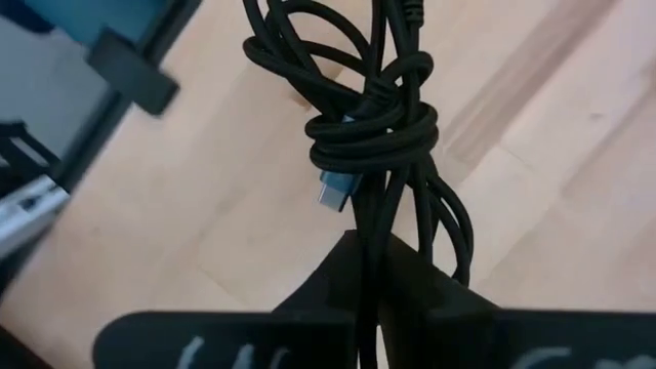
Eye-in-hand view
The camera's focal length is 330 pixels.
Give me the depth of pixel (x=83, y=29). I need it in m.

The depth is 0.196 m.

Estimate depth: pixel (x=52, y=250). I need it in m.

Roughly 0.216 m.

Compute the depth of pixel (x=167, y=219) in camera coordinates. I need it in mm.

The depth is 206 mm.

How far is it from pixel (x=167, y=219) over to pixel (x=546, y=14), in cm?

Close to 24.4 cm.

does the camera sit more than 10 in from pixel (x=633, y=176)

no

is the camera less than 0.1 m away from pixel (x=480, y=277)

no

